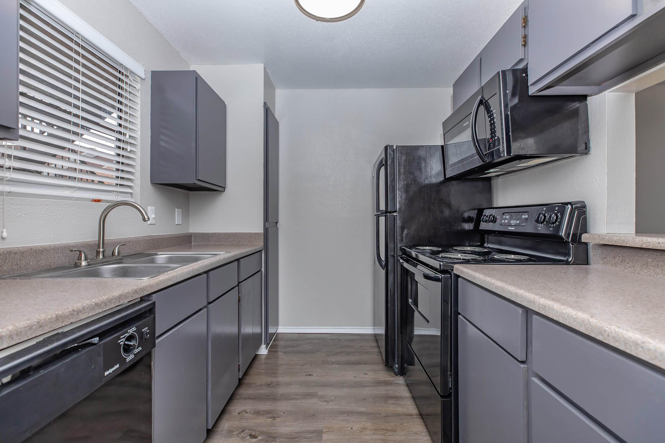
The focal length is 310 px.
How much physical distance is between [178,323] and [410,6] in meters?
2.16

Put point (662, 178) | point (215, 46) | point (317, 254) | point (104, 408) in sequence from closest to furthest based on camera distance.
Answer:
point (104, 408) → point (662, 178) → point (215, 46) → point (317, 254)

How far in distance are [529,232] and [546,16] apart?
972 mm

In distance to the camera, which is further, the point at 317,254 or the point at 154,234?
the point at 317,254

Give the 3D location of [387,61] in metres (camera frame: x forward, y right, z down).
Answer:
(2.58, 0.46, -1.35)

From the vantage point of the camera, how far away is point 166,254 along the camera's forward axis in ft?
6.02

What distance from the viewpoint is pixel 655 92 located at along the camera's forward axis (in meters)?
1.73

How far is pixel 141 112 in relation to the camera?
2.00m

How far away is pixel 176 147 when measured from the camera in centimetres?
203

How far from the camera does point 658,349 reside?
472mm

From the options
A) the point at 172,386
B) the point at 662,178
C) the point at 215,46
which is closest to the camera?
the point at 172,386

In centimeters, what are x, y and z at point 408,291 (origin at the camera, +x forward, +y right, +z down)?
(201, 49, 46)

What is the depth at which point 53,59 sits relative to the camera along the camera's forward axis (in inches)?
53.9

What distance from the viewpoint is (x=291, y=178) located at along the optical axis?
10.2 ft

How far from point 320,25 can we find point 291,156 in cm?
127

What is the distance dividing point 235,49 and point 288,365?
8.14 ft

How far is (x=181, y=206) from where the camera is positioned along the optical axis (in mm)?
2498

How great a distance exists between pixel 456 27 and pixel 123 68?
218cm

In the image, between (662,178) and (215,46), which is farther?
(215,46)

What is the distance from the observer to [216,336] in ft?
5.17

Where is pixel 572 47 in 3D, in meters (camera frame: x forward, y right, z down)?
(1.07, 0.84, -0.61)

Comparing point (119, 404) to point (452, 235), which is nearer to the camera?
point (119, 404)

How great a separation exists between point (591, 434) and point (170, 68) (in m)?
2.92
